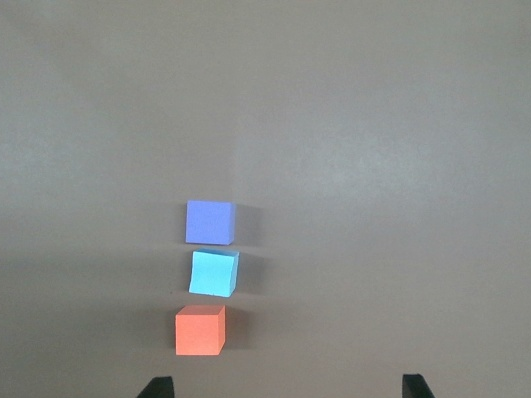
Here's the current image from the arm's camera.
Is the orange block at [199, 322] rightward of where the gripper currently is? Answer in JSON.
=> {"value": false}
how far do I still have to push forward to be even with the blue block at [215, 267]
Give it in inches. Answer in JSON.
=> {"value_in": 16}
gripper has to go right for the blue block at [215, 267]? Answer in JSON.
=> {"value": false}
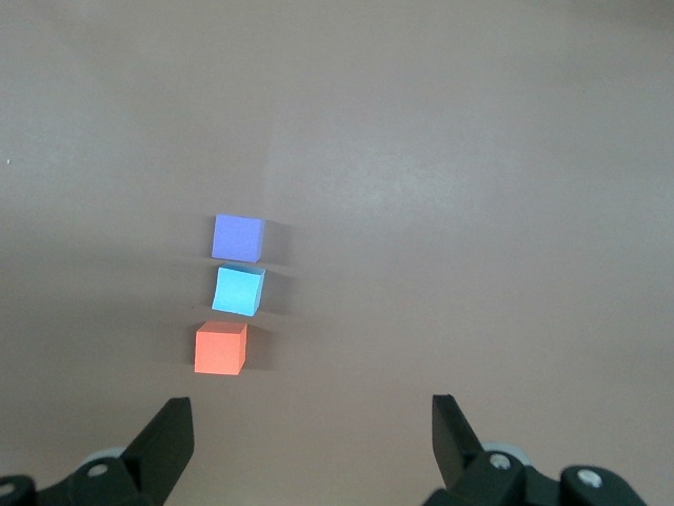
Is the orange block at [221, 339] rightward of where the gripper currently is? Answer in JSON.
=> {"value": false}
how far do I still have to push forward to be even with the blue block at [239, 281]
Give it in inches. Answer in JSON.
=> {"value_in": 16}
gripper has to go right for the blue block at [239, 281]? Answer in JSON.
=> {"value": false}
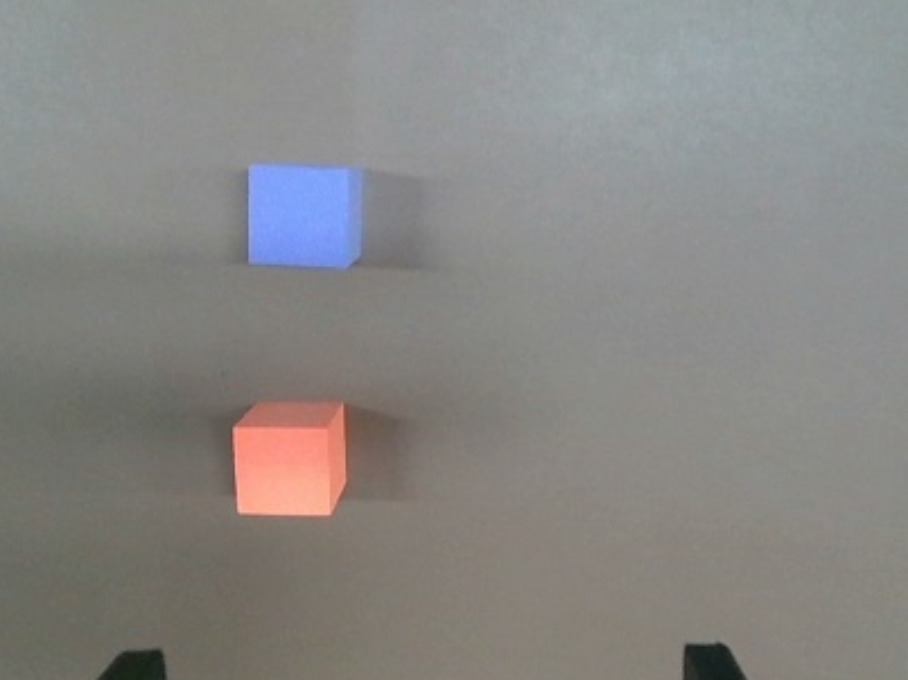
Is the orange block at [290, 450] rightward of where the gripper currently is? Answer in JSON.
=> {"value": false}
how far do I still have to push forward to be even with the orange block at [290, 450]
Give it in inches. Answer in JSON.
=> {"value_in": 16}
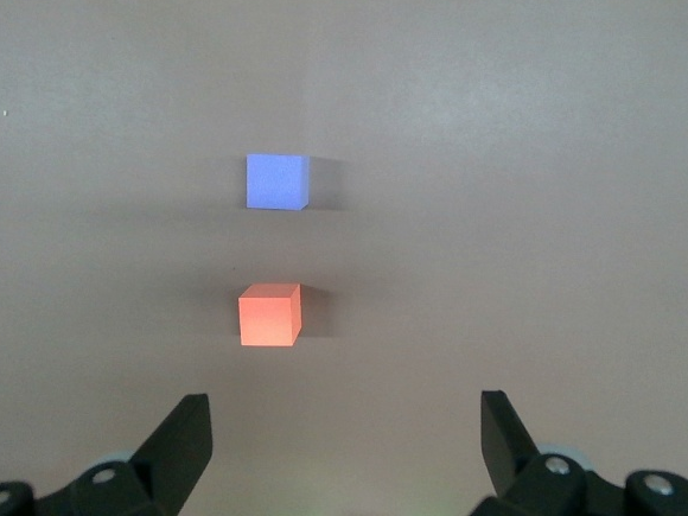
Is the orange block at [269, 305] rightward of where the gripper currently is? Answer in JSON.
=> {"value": false}
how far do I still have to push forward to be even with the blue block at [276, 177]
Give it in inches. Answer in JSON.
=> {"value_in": 14}
